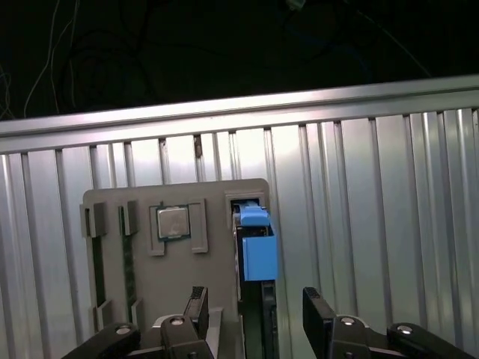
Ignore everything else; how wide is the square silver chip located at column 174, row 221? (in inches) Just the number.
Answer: 1.3
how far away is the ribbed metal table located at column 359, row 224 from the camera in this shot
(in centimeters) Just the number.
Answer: 33.7
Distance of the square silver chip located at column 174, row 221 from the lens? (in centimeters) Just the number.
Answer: 32.0
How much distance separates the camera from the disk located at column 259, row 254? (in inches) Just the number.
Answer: 7.0
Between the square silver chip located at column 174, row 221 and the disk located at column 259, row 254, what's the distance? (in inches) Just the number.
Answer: 6.5
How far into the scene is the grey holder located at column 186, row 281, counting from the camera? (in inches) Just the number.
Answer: 13.0
